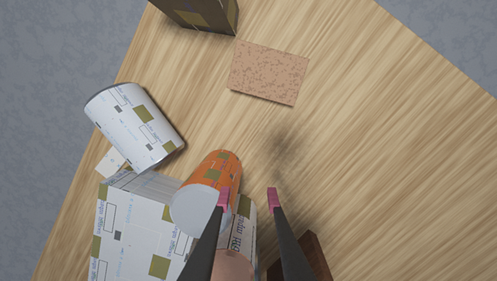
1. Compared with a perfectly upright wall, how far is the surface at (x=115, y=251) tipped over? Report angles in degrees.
90
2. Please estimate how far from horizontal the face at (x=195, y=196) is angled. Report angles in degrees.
0
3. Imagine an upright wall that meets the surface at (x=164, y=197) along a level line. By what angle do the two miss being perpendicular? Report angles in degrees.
90
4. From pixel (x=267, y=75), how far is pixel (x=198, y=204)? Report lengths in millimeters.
170
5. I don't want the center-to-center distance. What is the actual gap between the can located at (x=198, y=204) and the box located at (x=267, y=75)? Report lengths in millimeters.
93
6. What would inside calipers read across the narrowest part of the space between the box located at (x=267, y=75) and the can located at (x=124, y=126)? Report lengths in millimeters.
97
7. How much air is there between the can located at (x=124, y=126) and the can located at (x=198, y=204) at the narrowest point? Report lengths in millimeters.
33
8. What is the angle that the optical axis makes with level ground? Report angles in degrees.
74
